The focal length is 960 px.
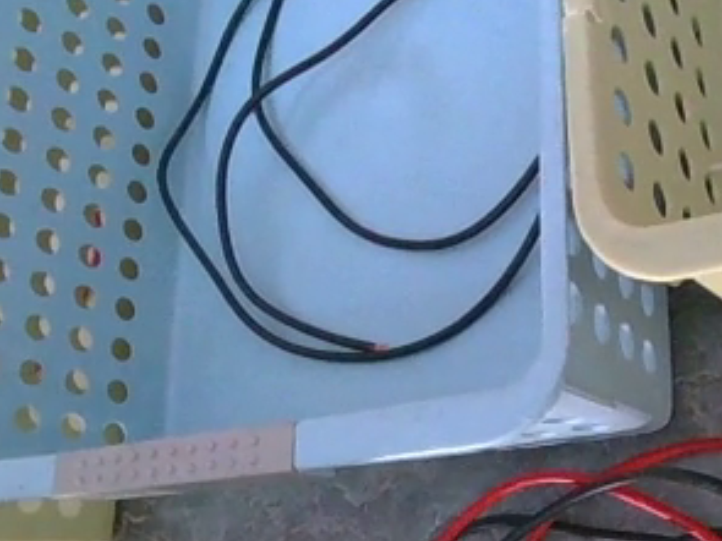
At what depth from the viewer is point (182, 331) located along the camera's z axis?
1.190ft

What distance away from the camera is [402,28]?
338 mm

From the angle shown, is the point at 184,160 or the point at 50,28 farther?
the point at 184,160

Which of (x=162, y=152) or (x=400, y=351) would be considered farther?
(x=162, y=152)

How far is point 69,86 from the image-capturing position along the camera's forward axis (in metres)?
0.362

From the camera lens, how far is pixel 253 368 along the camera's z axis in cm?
33.6

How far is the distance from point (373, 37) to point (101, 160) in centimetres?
10.5

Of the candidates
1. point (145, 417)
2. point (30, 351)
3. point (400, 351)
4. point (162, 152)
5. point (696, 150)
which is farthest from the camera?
point (162, 152)

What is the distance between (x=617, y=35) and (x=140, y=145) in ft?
0.723

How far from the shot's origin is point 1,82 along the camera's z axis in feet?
1.114

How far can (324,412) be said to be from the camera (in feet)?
1.020

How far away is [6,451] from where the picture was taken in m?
0.309

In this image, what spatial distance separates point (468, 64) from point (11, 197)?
0.499 feet

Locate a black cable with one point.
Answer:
(312, 189)

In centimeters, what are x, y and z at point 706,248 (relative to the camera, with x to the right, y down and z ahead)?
(5.9, -0.4, 15.9)

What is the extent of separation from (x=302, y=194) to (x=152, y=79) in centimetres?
8.5

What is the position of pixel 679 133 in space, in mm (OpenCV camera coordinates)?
(74, -32, 217)

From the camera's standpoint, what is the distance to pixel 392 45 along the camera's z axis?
1.113 feet
